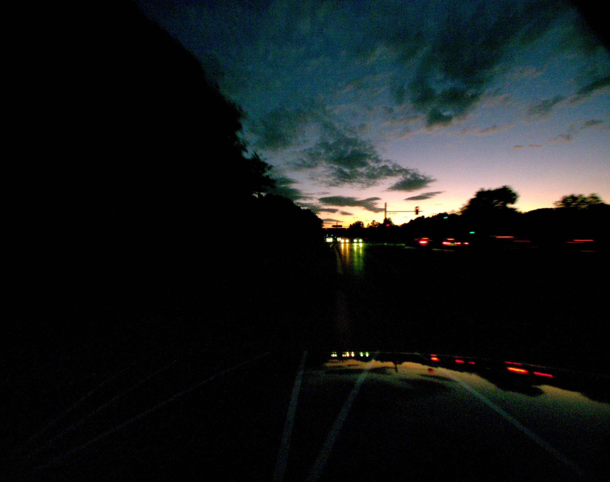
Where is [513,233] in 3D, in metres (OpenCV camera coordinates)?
(41.10, -1.92, 42.46)

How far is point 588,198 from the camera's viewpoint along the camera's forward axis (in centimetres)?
4896

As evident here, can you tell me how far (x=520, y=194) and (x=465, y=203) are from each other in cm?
1396

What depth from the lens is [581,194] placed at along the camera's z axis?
5026 cm

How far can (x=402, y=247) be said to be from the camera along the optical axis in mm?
27183

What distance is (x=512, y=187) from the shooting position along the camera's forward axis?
40.2 meters

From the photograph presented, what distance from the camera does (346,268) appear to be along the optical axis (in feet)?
36.9

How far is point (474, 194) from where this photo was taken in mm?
51391

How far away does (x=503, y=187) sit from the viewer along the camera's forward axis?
132 feet

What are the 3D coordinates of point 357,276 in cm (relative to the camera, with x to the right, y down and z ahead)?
(217, 138, 901)

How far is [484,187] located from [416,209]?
19.1m

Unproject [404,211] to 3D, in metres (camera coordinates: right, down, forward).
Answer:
(16.39, -5.25, 35.54)

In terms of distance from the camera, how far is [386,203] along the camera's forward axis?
1408 inches

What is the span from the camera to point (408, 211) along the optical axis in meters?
35.4
